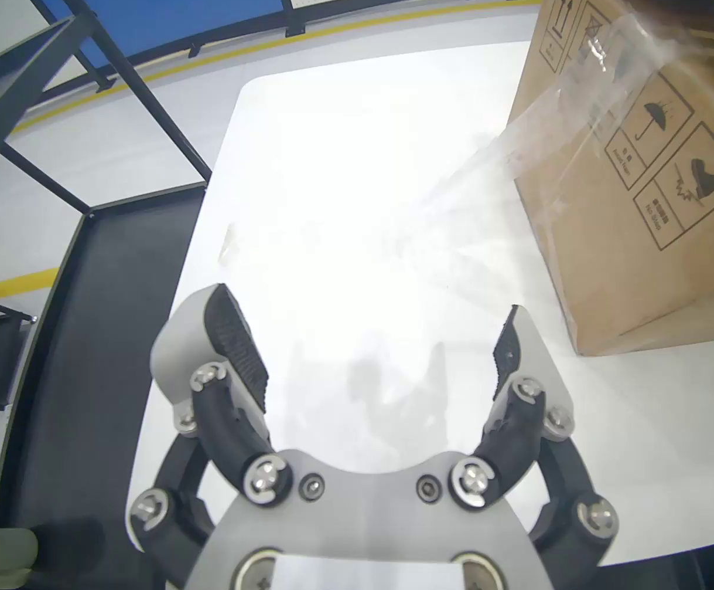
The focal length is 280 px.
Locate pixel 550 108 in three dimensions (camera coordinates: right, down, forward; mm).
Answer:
(144, -140, 192)

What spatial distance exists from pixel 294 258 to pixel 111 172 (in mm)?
1686

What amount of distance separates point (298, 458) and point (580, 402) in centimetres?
22.0

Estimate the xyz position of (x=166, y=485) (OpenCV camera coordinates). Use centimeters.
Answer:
(-4.7, 4.7, 6.8)

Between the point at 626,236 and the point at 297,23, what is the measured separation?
7.978 feet

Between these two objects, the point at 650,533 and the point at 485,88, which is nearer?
the point at 650,533

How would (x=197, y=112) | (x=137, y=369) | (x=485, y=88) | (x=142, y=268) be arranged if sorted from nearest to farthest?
1. (x=485, y=88)
2. (x=137, y=369)
3. (x=142, y=268)
4. (x=197, y=112)

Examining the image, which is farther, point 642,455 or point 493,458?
point 642,455

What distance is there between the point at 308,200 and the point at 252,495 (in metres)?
0.292

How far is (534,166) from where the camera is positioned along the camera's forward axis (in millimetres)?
231

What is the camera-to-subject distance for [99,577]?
0.308 metres

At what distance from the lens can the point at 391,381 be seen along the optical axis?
0.716ft

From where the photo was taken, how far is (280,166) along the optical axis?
335 millimetres

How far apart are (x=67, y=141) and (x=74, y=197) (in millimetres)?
1603

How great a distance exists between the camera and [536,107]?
209mm

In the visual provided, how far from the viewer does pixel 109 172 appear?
4.463 ft

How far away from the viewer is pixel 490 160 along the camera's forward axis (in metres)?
0.292

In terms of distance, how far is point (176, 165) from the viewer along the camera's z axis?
4.315 feet

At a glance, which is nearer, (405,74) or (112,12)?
(405,74)

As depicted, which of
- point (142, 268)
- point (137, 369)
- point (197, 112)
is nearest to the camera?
point (137, 369)

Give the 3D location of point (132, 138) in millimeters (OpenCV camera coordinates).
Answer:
(-1215, -845, 1470)

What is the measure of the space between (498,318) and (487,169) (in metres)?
0.168

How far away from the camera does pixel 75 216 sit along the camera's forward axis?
121.0 cm
